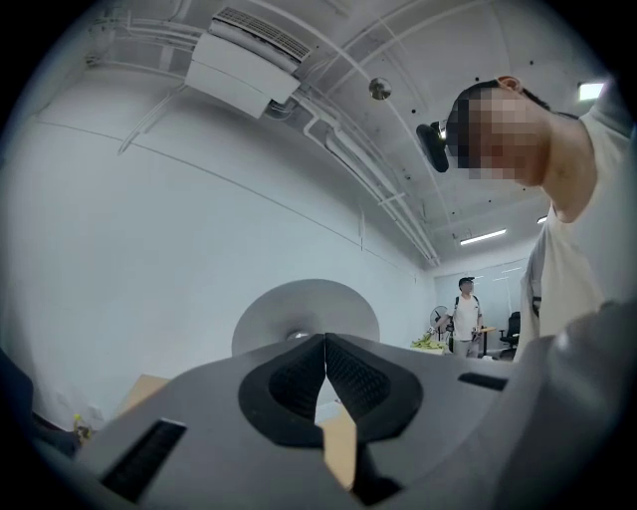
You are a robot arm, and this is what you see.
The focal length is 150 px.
front-most of point 392,249, point 414,280: point 392,249
line length point 416,309 to point 414,280: 0.70 meters
camera-to-point 431,346 distance: 1.57 meters
distance point 431,346 to point 392,249: 1.77 meters
sensor-to-point 433,295 distance: 3.85 meters
further back: point 405,231 or point 416,309: point 416,309
